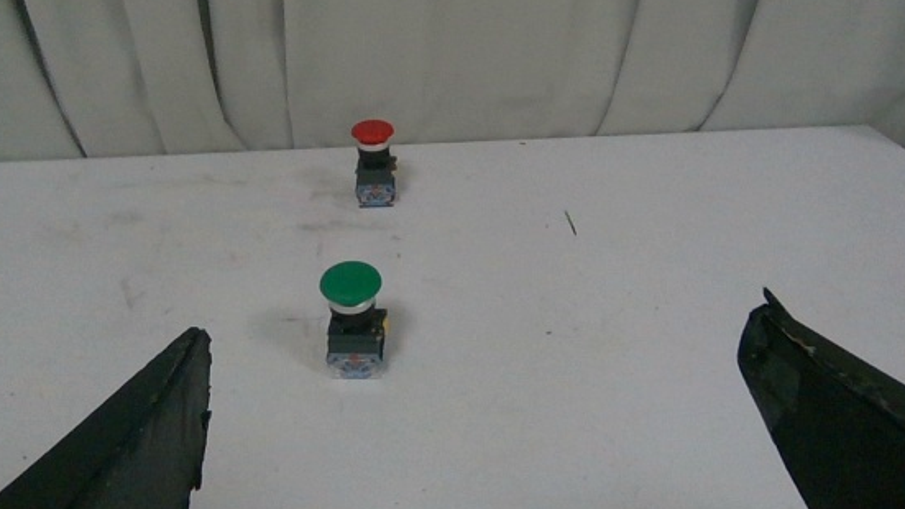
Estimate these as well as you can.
A gripper closing on the round cap near column 352, row 283 needs an opening of about 3.6 centimeters.
